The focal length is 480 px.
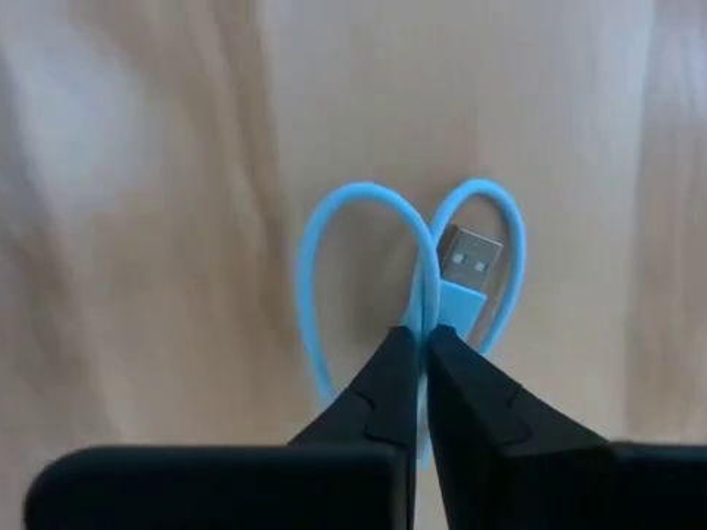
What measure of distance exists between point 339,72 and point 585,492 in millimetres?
82

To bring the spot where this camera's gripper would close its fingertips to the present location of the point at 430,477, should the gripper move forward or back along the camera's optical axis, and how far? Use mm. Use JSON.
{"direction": "forward", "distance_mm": 22}

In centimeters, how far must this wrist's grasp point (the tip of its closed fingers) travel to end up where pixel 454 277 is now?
1.9

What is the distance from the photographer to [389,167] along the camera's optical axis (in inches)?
3.95

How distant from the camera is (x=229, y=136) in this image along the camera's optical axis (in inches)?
3.64

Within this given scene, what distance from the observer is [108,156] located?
3.53 inches

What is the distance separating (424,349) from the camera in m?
0.095

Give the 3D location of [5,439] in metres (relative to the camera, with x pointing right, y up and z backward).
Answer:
(-0.073, -0.037, -0.103)

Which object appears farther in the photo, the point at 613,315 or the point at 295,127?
the point at 613,315

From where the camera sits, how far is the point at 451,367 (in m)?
0.082

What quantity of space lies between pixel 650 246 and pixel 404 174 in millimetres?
71

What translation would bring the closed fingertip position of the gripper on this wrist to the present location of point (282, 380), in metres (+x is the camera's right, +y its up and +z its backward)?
(-0.032, -0.007, -0.003)

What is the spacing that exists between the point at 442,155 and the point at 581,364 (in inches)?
2.84

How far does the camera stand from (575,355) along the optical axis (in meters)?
0.126

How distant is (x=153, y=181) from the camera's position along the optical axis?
92mm

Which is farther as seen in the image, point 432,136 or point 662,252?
point 662,252

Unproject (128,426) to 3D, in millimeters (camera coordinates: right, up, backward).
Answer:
(-50, -36, -107)

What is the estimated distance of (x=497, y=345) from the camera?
120 mm

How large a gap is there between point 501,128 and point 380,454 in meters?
0.085

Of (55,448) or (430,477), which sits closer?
(55,448)

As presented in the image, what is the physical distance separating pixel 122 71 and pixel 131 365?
0.192 feet

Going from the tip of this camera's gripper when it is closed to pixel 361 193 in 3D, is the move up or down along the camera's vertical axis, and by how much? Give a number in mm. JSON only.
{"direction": "up", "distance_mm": 35}

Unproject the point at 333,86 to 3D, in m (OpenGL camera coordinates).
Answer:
(-0.004, 0.035, -0.093)

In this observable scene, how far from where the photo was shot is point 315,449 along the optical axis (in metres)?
0.036

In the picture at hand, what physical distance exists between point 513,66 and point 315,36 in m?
0.041
